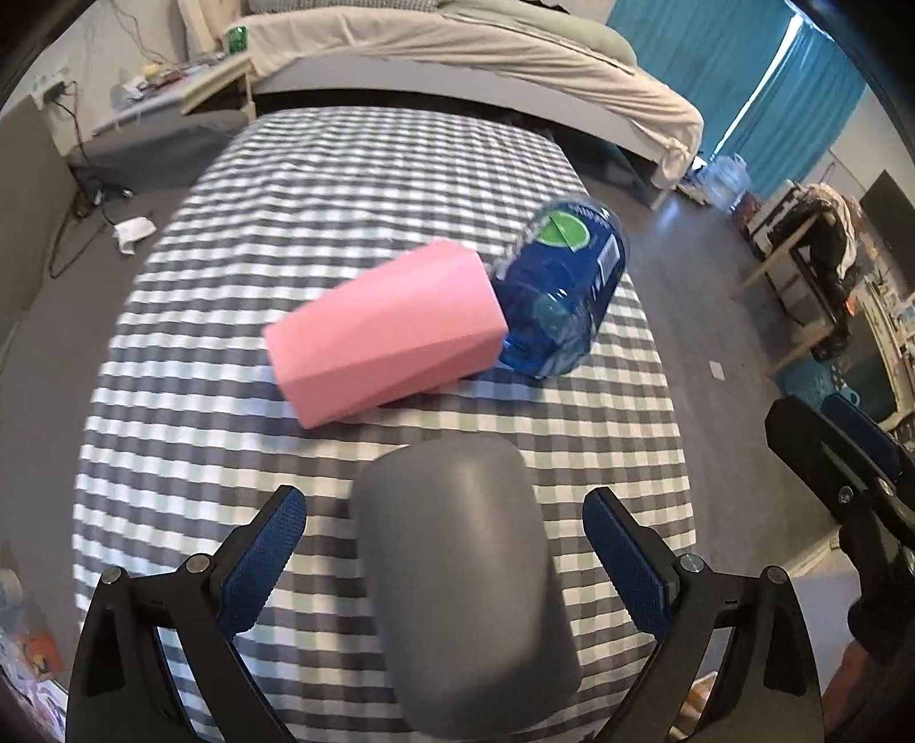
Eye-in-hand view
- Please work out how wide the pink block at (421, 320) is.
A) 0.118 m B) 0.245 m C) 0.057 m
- C)
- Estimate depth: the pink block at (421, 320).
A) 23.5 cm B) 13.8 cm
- B)
